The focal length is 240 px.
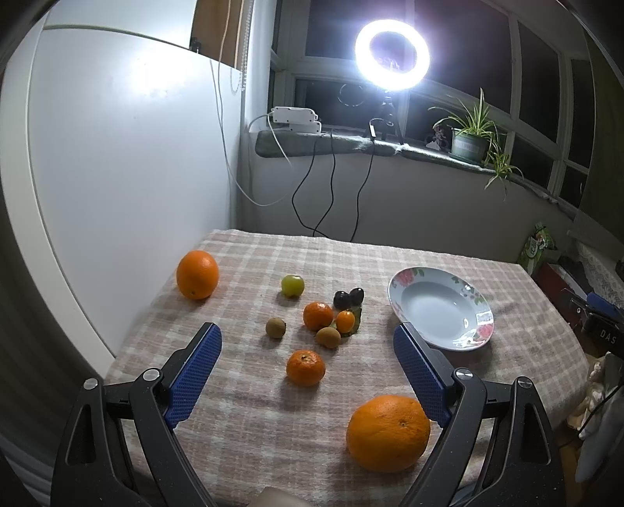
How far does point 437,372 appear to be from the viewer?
70 millimetres

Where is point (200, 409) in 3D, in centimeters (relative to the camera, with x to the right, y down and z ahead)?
(-10.6, 14.8, 18.6)

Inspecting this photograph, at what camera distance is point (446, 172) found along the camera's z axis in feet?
2.09

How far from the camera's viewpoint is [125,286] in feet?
0.85

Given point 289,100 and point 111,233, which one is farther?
point 289,100

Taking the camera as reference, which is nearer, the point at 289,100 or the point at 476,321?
the point at 476,321

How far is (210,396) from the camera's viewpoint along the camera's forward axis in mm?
201

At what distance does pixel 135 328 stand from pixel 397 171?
737mm

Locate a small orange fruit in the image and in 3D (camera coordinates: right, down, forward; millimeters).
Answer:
(345,321), at (47, 77, 287)

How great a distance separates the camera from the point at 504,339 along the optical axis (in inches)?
10.46

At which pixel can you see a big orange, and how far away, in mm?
[387,432], 134 mm

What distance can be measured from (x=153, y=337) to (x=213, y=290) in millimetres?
118

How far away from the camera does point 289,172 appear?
0.67 meters

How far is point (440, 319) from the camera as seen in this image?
0.31m

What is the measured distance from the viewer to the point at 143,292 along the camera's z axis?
0.30 metres

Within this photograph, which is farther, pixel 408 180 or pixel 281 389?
pixel 408 180

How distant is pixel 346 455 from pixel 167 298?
0.31m

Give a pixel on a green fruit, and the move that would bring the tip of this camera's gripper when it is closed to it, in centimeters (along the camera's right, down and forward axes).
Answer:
(293,284), offset (-2.0, 0.1, 20.6)

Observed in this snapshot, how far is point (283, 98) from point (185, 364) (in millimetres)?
1436

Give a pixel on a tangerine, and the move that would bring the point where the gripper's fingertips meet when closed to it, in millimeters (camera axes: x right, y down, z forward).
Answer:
(305, 367), offset (-2, 70, 85)

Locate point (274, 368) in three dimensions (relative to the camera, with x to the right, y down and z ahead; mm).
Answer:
(-36, 119, 242)
